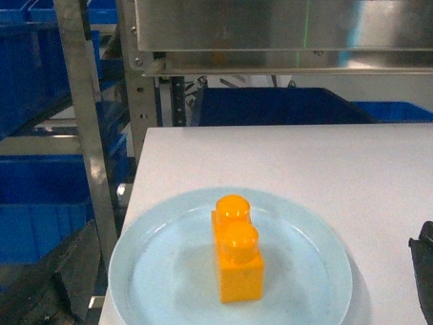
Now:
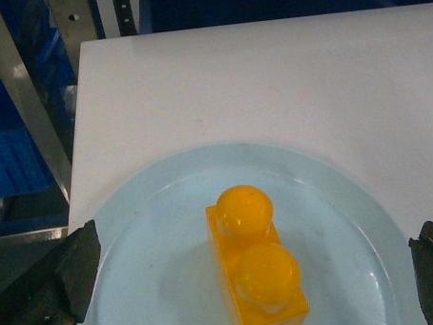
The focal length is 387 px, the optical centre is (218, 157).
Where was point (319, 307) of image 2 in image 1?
[279, 287]
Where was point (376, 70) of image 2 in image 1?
[354, 161]
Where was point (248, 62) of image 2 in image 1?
[261, 149]
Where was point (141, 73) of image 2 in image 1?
[185, 149]
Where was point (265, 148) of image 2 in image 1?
[260, 194]
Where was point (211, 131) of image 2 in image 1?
[226, 185]
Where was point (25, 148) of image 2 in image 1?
[81, 220]
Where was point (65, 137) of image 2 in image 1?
[116, 212]
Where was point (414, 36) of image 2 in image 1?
[389, 143]
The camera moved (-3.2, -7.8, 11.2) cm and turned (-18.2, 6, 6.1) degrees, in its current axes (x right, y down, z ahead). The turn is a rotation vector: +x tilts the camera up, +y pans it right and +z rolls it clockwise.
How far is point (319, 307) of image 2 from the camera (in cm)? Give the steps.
Same point in image 1: (279, 287)
Lens distortion: small
Without the rotation = (279, 287) rotated by (18.2, -6, -6.1) degrees = (242, 154)
Parallax in y = 154 - 307 = -153 px
Pixels from centre = 154 - 157 = -3 px
Depth = (focal length · move down - pixels from centre · move ahead) / parallax = (387 · (-7.8) - (-3) · 11.2) / (-153) = (-3018.6 - (-33.6)) / (-153) = -2985 / (-153) = 19.5 cm
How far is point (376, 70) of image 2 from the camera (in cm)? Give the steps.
Same point in image 1: (354, 161)
Lens distortion: small
Without the rotation = (354, 161) rotated by (18.2, -6, -6.1) degrees = (309, 23)
Parallax in x = 309 - 376 = -67 px
Pixels from centre = 309 - 218 = 91 px
Depth = (focal length · move right - pixels from centre · move ahead) / parallax = (387 · (-3.2) - 91 · 11.2) / (-67) = (-1238.4 - 1019.2) / (-67) = -2257.6 / (-67) = 33.7 cm
